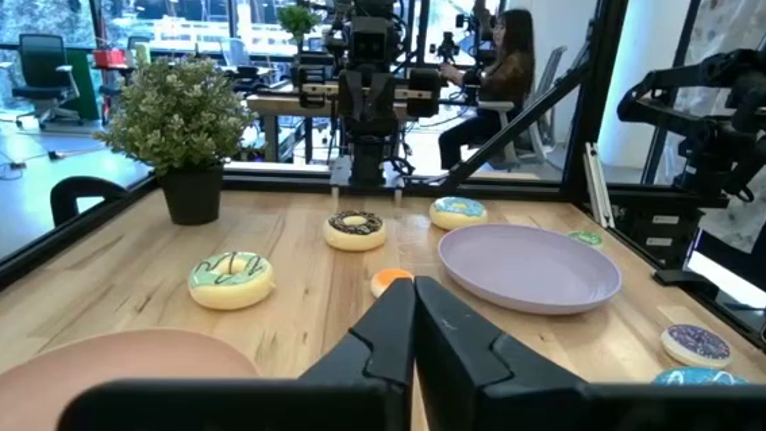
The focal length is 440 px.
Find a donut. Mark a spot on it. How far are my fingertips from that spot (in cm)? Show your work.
Where the fingertips would meet: pixel (416, 300), depth ≈ 11.0 cm
Donut: pixel (230, 284), depth ≈ 40.6 cm
Ahead = object depth − fingertip depth = 40.6 − 11.0 = 29.6 cm
Right of the fingertips ≈ -14.6 cm
Down from the fingertips ≈ 3.7 cm
Straight-line distance = √(ahead² + right² + down²) = √(29.6² + (-14.6)² + 3.7²) = 33.2 cm
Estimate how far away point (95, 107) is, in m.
4.057
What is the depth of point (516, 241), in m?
0.581
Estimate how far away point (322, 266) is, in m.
0.508
